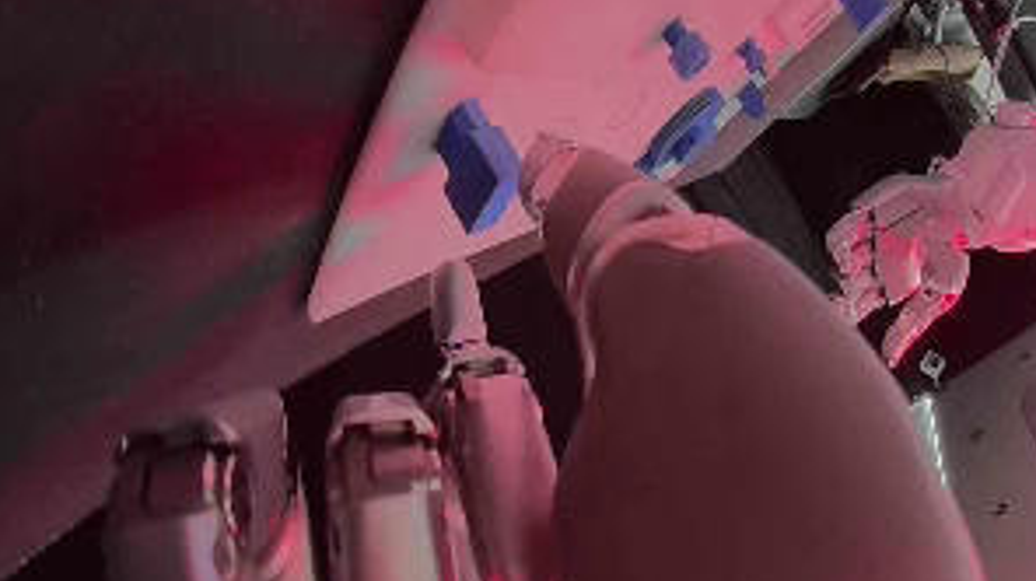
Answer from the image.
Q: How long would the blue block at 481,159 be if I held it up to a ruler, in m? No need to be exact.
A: 0.03 m
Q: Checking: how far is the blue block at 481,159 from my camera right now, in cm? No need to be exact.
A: 12 cm
